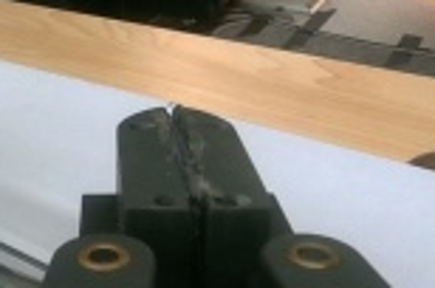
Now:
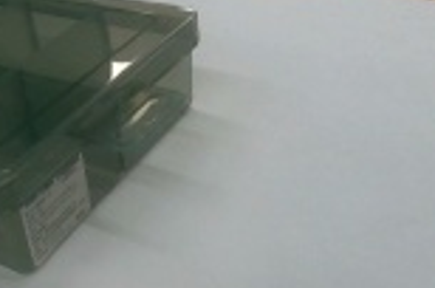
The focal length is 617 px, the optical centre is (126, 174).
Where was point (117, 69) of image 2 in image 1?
out of view
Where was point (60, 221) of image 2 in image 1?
out of view
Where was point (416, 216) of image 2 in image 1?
out of view
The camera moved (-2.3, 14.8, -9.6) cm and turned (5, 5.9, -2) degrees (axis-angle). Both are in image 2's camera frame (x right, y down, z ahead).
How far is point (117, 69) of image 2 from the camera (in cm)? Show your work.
Match in image 1: out of view, so can't triangulate
Depth by eye ≈ 23.8 cm
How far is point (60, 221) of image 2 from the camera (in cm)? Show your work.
Match in image 1: out of view, so can't triangulate
Depth by eye ≈ 22.3 cm
